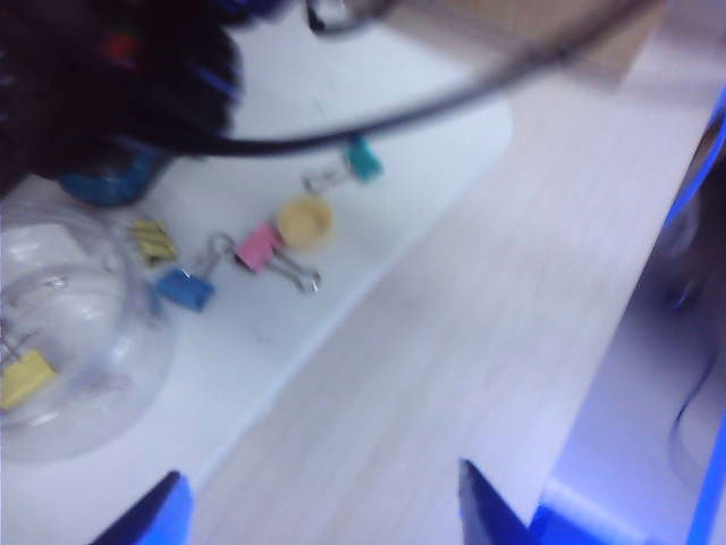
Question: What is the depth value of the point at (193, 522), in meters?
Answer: 0.282 m.

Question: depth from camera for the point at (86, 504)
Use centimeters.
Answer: 23.1 cm.

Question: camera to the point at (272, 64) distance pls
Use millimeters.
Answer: 372 mm.

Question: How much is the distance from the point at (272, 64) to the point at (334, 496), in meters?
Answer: 0.293 m.

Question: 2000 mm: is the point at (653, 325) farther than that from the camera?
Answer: No.

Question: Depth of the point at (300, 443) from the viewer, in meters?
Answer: 0.306 m.

